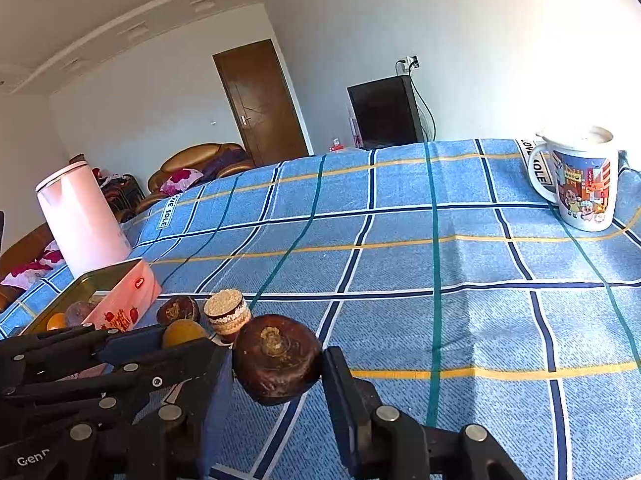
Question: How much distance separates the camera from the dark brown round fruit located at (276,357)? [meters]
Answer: Approximately 0.112 m

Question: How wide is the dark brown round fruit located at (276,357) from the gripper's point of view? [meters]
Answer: Approximately 0.035 m

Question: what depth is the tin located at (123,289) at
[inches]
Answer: Approximately 11.6 in

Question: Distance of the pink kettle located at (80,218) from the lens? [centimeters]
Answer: Approximately 45.8 cm

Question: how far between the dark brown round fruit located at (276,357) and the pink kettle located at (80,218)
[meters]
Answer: Approximately 0.509 m

